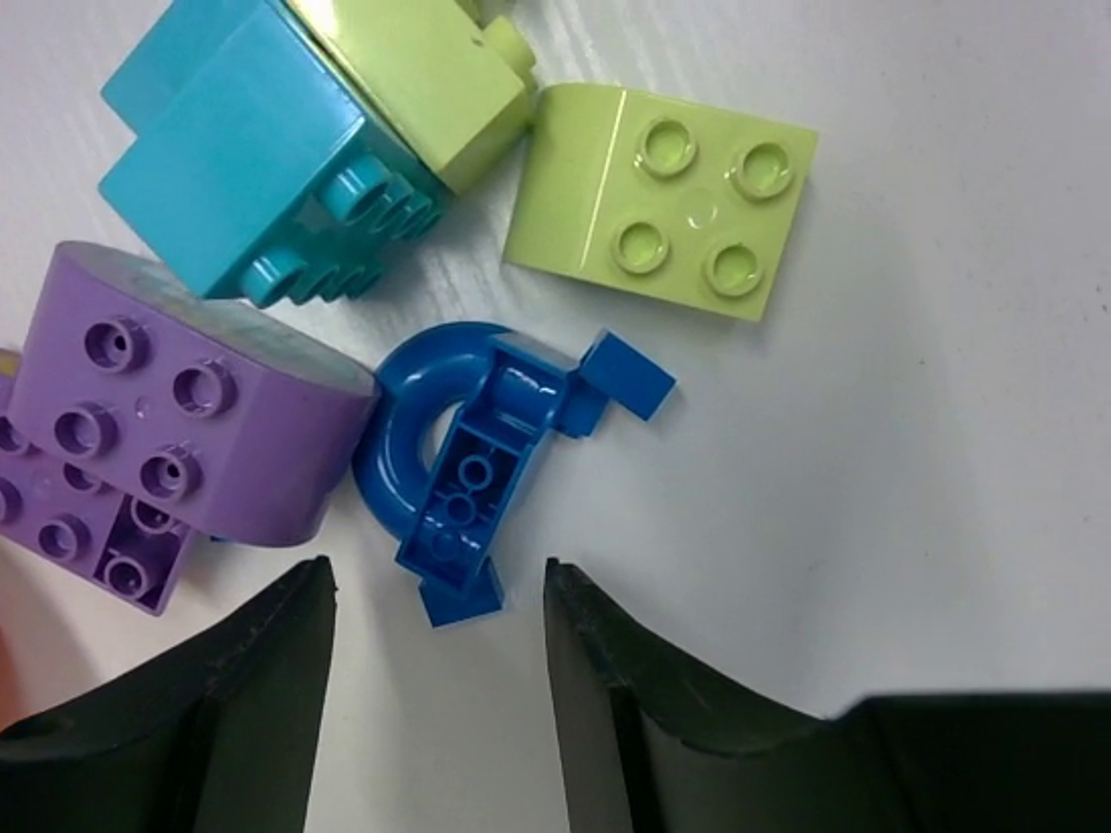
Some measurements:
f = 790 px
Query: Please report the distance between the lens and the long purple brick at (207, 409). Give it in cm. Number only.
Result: 12.9
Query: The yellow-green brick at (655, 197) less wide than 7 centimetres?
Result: yes
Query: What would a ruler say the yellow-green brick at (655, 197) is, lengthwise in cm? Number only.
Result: 4.7
